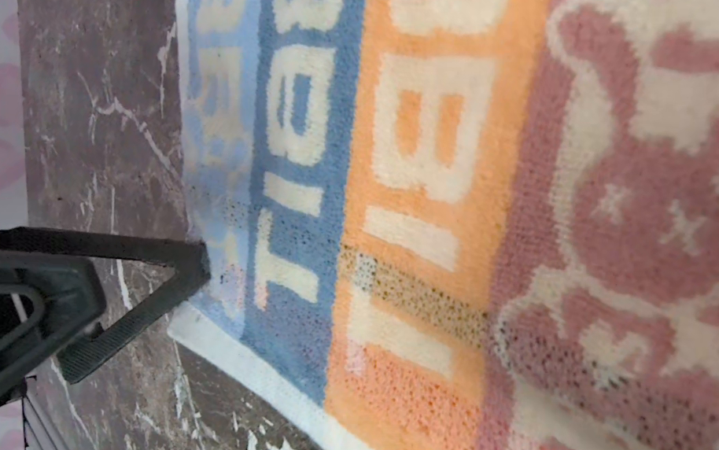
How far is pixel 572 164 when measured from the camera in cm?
10.2

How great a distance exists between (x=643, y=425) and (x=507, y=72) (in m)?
0.075

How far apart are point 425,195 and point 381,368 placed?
0.164 ft

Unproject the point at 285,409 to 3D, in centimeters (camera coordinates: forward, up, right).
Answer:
(20.7, -6.6, -2.6)

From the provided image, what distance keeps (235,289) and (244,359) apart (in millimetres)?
27

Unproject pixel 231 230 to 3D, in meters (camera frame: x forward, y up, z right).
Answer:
(0.231, -0.003, -0.048)

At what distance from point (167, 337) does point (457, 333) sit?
0.229m

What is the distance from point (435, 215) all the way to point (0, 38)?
0.644 m

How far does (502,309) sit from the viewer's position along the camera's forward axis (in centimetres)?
11.7

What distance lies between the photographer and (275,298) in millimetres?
203

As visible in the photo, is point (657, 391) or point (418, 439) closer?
point (657, 391)

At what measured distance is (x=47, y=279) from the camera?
0.162m

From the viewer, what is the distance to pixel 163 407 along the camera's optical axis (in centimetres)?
32.8

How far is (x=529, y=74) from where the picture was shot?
110 mm

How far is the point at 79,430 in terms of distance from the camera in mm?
494

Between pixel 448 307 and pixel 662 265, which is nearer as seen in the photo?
pixel 662 265

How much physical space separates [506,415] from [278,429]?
0.424 feet

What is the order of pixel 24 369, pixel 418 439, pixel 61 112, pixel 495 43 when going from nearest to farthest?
pixel 495 43 → pixel 418 439 → pixel 24 369 → pixel 61 112

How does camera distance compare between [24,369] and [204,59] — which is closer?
[24,369]

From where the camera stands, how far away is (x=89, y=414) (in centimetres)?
46.1

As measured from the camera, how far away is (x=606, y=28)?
9.6cm

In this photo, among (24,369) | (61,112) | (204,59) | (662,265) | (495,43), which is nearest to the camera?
(662,265)

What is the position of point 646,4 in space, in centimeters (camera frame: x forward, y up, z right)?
(9.0, 3.8, 5.2)
